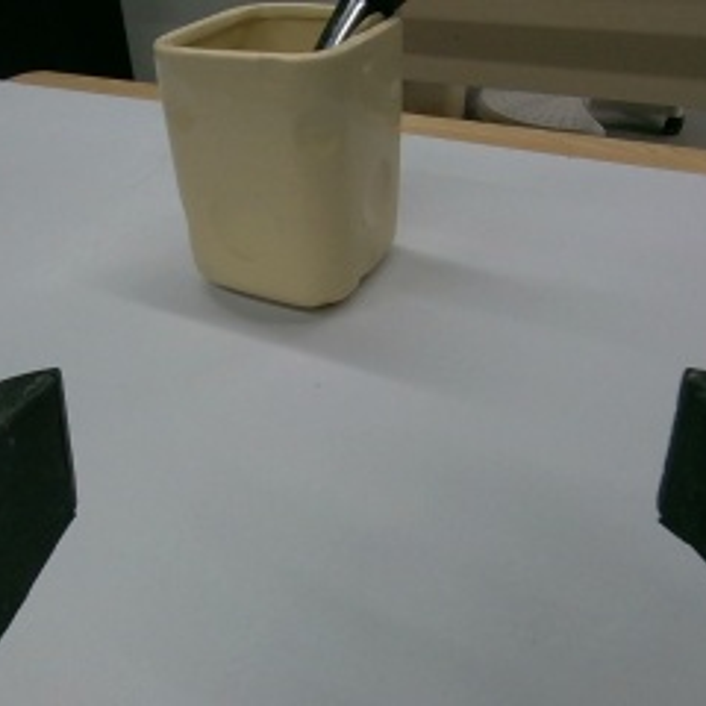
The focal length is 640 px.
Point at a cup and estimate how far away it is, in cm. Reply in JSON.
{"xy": [280, 145], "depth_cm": 23.3}
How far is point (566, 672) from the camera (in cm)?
16.0
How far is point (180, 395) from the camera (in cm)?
25.0
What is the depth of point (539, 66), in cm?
134.3
